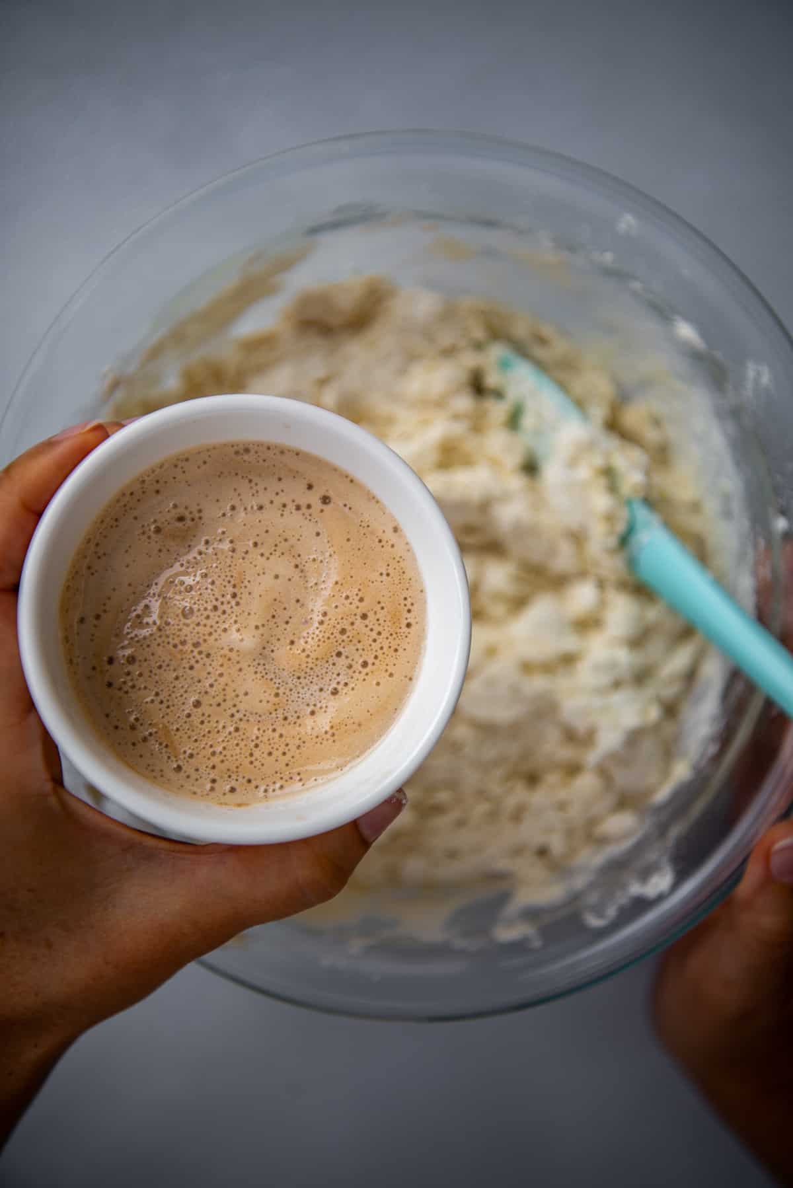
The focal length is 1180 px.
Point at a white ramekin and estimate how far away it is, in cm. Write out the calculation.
Pixel: (343, 455)
Endpoints: (75, 470), (417, 765)
Apparent size = √((417 - 75)² + (765 - 470)²) = 452 px
Physical size ≈ 8.7 cm
Distance = focal length × physical size / apparent size = 1180 × 8.7 / 452 = 22.7 cm
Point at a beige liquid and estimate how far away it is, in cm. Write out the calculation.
Pixel: (242, 620)
Endpoints: (86, 709), (400, 531)
Apparent size = √((400 - 86)² + (709 - 531)²) = 361 px
Physical size ≈ 7.3 cm
Distance = focal length × physical size / apparent size = 1180 × 7.3 / 361 = 23.9 cm
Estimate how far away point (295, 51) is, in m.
0.344
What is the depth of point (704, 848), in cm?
32.5
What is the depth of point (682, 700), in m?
0.330
